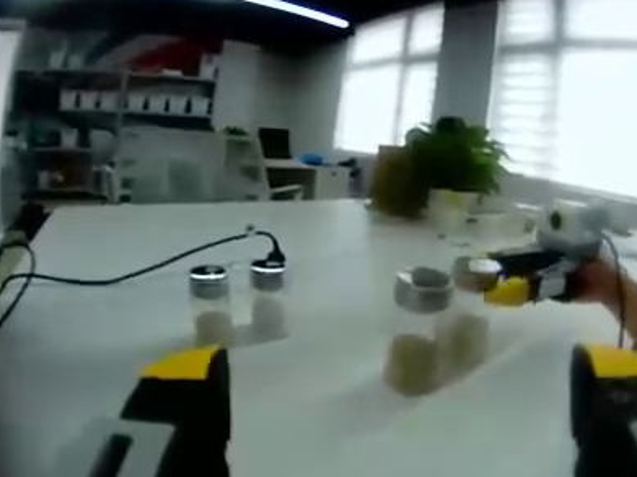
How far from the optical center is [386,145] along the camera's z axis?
49.17 inches

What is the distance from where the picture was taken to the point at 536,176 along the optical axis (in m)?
2.18

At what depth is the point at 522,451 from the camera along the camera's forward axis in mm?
212

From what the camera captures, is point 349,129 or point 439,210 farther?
point 349,129

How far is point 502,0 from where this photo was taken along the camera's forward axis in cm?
213.7

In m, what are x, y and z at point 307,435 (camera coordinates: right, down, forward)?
(-0.019, 0.168, 0.258)

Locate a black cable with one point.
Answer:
(132, 275)

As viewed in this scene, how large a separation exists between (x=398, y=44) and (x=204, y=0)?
291.9cm

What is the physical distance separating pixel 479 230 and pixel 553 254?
777mm

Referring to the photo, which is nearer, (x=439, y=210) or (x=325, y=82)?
(x=439, y=210)

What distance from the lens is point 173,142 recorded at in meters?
1.40

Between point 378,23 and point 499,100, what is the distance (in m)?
2.12

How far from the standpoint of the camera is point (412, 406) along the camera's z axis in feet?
0.96

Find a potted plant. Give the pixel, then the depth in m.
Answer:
[450,166], 0.994 m

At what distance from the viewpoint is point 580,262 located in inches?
12.35

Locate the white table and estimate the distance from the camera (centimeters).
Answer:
(329, 466), 22.4 centimeters

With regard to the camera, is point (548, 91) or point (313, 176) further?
point (313, 176)

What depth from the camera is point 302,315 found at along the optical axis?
1.553ft

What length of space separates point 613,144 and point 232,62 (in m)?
5.05

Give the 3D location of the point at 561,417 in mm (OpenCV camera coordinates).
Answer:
(222, 190, 239)
